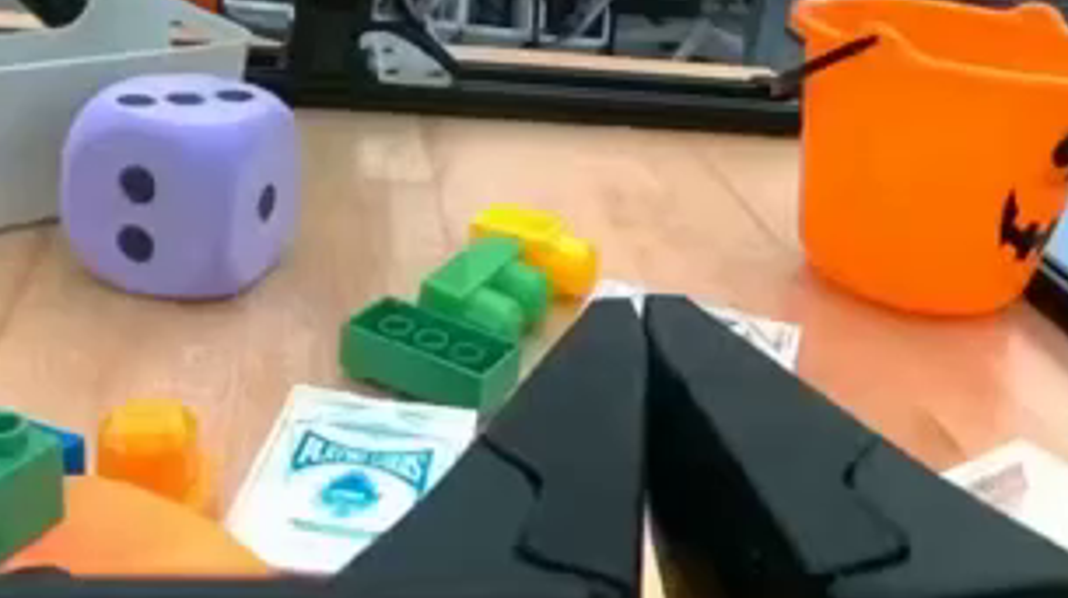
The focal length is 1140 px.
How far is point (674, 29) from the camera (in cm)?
394.6
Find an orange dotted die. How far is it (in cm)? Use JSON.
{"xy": [148, 435], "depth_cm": 30.9}
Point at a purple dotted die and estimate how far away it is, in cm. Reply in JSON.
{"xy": [180, 162], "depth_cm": 46.1}
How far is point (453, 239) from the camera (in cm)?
58.2
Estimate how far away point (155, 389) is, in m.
0.421
